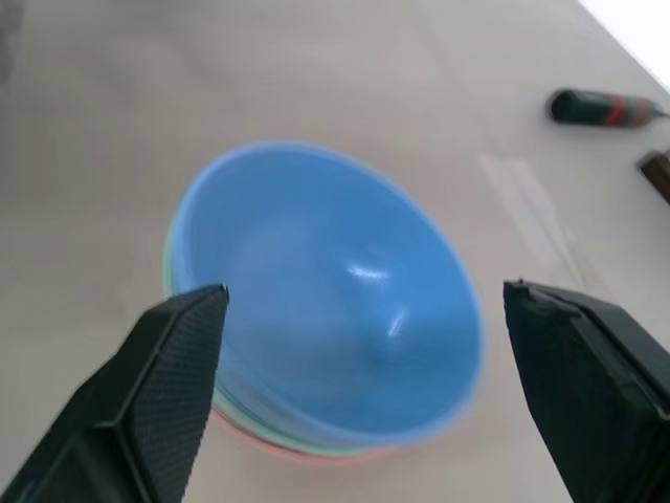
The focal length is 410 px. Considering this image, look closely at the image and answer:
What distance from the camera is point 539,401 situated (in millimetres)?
82

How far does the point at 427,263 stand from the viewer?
230mm

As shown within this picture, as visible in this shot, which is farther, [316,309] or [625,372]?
[316,309]

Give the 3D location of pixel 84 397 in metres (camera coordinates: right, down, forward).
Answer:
(-0.035, 0.021, 0.059)

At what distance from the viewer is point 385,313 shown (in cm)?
23.4

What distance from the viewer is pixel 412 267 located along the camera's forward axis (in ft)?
0.77

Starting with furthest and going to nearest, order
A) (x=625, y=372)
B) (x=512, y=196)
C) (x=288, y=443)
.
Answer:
1. (x=512, y=196)
2. (x=288, y=443)
3. (x=625, y=372)

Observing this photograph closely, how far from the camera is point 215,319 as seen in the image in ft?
0.30

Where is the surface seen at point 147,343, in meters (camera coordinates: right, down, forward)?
(-0.030, 0.015, 0.067)

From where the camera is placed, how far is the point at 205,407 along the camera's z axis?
84 mm

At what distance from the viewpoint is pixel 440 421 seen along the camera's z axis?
158 mm

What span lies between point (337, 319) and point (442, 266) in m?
0.07

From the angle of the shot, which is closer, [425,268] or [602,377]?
[602,377]

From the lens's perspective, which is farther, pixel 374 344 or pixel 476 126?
pixel 476 126

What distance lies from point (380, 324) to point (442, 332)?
3.6 centimetres

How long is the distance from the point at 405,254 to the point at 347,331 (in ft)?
0.18

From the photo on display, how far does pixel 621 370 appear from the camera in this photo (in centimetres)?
6.2

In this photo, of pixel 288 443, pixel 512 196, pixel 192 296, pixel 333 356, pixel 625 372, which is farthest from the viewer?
pixel 512 196

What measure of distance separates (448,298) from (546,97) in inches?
16.29

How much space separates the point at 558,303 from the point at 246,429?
126 mm

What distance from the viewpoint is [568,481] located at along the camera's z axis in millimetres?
73

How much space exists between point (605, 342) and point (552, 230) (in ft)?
1.12

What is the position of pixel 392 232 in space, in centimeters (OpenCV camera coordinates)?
(3.6, -1.0, 23.7)
